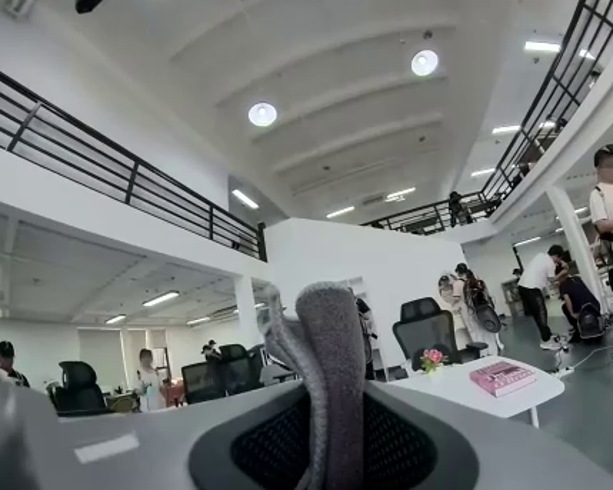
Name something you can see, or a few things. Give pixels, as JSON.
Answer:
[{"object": "grey cloth", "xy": [339, 352]}]

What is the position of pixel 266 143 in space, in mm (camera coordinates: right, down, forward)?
(-1205, -2966, 6206)

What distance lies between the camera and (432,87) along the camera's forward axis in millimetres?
4789

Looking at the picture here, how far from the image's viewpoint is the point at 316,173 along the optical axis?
7.459 meters

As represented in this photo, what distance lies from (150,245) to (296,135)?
5.075 metres

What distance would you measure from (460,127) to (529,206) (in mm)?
3367

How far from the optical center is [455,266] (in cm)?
350.3

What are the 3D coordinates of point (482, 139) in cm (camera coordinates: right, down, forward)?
(553.9, -372.5, 544.2)

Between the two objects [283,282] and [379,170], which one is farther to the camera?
[379,170]

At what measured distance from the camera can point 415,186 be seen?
8.309 m

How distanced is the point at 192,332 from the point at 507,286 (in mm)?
10418

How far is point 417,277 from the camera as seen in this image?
362.2 centimetres

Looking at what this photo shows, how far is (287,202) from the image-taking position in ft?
25.054

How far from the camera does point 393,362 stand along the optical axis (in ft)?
10.540

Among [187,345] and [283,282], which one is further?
[187,345]

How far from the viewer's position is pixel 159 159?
10.458ft

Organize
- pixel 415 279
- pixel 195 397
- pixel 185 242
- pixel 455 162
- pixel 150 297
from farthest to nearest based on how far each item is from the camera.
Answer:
1. pixel 455 162
2. pixel 150 297
3. pixel 415 279
4. pixel 185 242
5. pixel 195 397

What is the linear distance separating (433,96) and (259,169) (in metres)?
5.426
